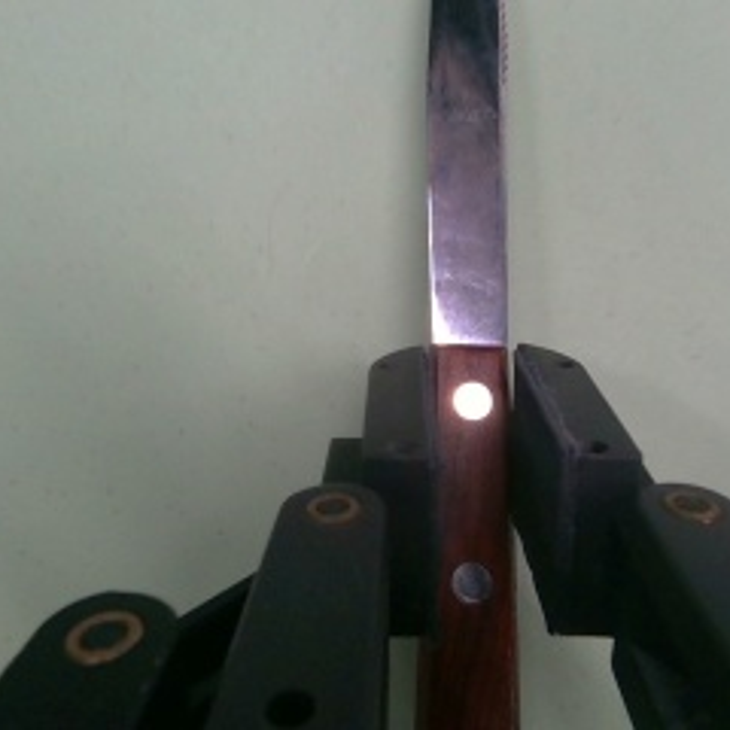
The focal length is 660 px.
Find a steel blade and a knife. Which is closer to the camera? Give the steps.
Steel blade: pixel (466, 31), depth ≈ 10.8 cm
Knife: pixel (469, 646), depth ≈ 8.5 cm
Comparison: 8.5 < 10.8
Closer: knife
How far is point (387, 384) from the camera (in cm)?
8.8
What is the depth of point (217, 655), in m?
0.066
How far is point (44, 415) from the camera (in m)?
0.124
